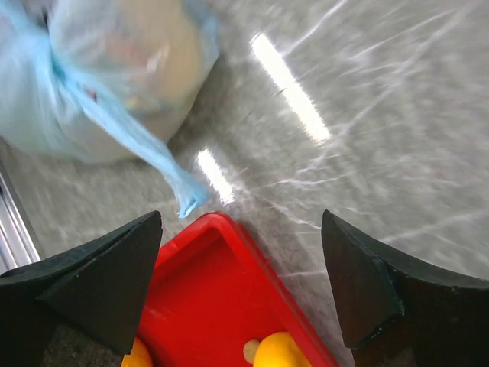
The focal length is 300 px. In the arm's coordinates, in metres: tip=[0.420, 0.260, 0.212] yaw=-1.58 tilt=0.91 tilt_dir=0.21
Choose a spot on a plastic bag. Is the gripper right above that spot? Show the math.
Plastic bag: pixel (87, 76)
Going straight down, the gripper lands at: (295, 198)
Offset right in the image: about -0.161 m
Offset up in the image: about 0.110 m
Image right, in the arm's axes = (cos(yaw), sin(yaw)) = (cos(-1.58), sin(-1.58)) = (-0.009, -1.000)
Image up, in the arm's axes = (-sin(yaw), cos(yaw)) = (1.000, -0.009)
Move = offset right * image right + offset up * image up = -0.161 * (-0.009, -1.000) + 0.110 * (1.000, -0.009) = (0.111, 0.160) m
Target = tip + move = (0.420, 0.260) + (0.111, 0.160) = (0.531, 0.420) m
Distance to move = sqrt(0.111^2 + 0.160^2) = 0.195 m
Lined up (within 0.02 m)? 0.195 >= 0.02, so no
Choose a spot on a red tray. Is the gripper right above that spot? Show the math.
Red tray: pixel (218, 297)
Going straight down, the gripper lands at: (295, 198)
Offset right in the image: about -0.093 m
Offset up in the image: about -0.122 m
Image right, in the arm's axes = (cos(yaw), sin(yaw)) = (cos(-1.58), sin(-1.58)) = (-0.009, -1.000)
Image up, in the arm's axes = (-sin(yaw), cos(yaw)) = (1.000, -0.009)
Move = offset right * image right + offset up * image up = -0.093 * (-0.009, -1.000) + (-0.122) * (1.000, -0.009) = (-0.121, 0.094) m
Target = tip + move = (0.420, 0.260) + (-0.121, 0.094) = (0.299, 0.354) m
Distance to move = sqrt((-0.121)^2 + 0.094^2) = 0.153 m
Lined up (within 0.02 m)? 0.153 >= 0.02, so no
